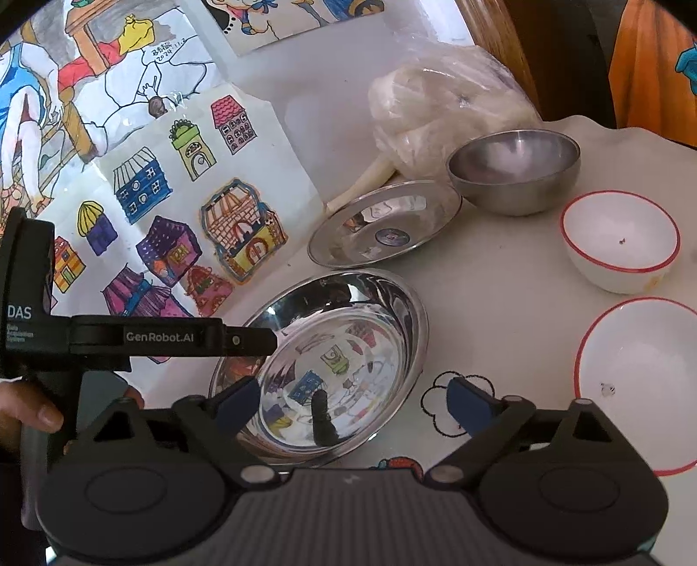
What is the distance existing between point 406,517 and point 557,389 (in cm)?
14.0

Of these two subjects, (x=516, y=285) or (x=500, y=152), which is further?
(x=500, y=152)

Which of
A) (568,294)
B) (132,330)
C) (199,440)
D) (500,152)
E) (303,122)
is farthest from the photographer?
(303,122)

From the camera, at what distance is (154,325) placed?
0.137 metres

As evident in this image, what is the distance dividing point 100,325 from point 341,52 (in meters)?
0.399

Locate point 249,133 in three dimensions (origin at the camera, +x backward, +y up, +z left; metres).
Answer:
(-0.301, 0.181, 0.110)

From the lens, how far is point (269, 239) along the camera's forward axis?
0.351 meters

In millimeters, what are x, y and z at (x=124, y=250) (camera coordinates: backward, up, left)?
(-263, 52, 228)

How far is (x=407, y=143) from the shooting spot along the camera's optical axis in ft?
1.055

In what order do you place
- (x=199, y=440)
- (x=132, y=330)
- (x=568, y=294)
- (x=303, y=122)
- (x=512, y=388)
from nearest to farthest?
1. (x=199, y=440)
2. (x=132, y=330)
3. (x=512, y=388)
4. (x=568, y=294)
5. (x=303, y=122)

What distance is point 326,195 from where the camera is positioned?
1.236 ft

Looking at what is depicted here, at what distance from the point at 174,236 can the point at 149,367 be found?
0.151 meters

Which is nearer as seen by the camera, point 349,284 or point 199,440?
point 199,440

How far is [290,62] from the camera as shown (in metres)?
0.293

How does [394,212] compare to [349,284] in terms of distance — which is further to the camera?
[394,212]

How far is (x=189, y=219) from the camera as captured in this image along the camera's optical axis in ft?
0.971

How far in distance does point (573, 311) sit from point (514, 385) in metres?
0.064

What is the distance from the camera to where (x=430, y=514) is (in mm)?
45

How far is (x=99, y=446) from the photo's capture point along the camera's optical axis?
0.168 feet

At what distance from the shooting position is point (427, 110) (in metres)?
0.297

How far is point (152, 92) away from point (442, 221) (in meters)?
0.314

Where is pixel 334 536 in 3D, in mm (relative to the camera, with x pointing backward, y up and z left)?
(-40, -36, 3)
